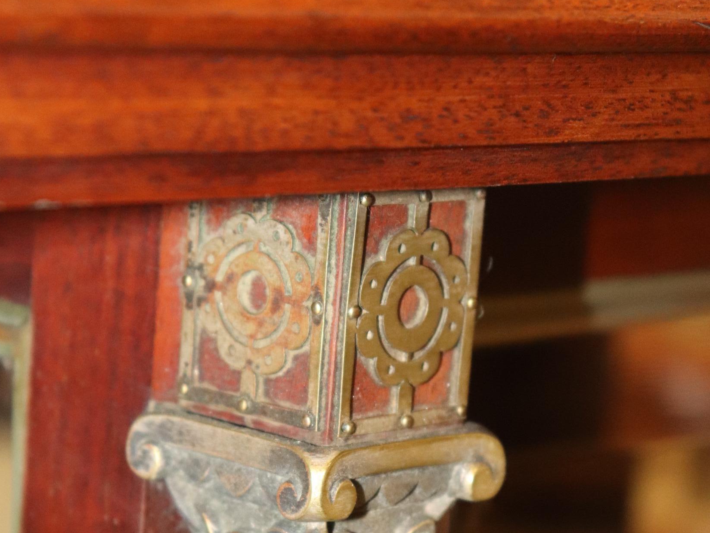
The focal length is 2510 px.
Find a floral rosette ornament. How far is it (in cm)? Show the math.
Location: (255, 294)
Opposite edges: (246, 213), (263, 375)
Size in the image = √((263 − 246)² + (375 − 213)²) = 163 px
Actual size ≈ 2.7 cm
Distance = focal length × actual size / size in the image = 2510 × 2.7 / 163 = 41.6 cm
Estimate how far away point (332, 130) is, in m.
0.352
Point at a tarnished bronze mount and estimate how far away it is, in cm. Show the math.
Location: (304, 532)
Opposite edges: (132, 468), (494, 494)
Size in the image = √((494 − 132)² + (494 − 468)²) = 363 px
Actual size ≈ 6.1 cm
Distance = focal length × actual size / size in the image = 2510 × 6.1 / 363 = 42.2 cm
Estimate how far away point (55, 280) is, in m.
0.450
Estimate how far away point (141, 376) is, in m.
0.438
